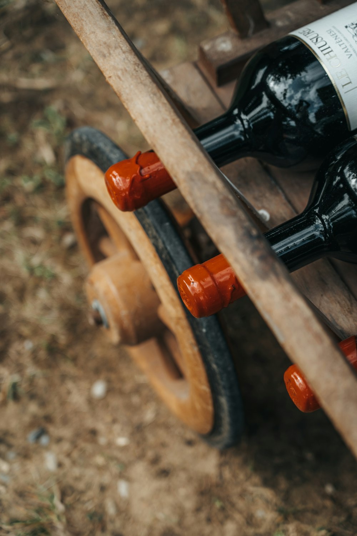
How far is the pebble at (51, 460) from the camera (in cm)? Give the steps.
Edges: (50, 451), (52, 472)
Actual size ≈ 2.0 cm
Size in the image = √((52 − 50)² + (472 − 451)²) = 21 px
Focal length ≈ 1260 px
Distance = focal length × actual size ÷ size in the image = 1260 × 2.0 ÷ 21 = 120.0 cm
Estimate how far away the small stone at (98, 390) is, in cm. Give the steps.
Edges: (98, 379), (98, 399)
Actual size ≈ 2.0 cm
Size in the image = 399 − 379 = 20 px
Distance = focal length × actual size ÷ size in the image = 1260 × 2.0 ÷ 20 = 126.0 cm
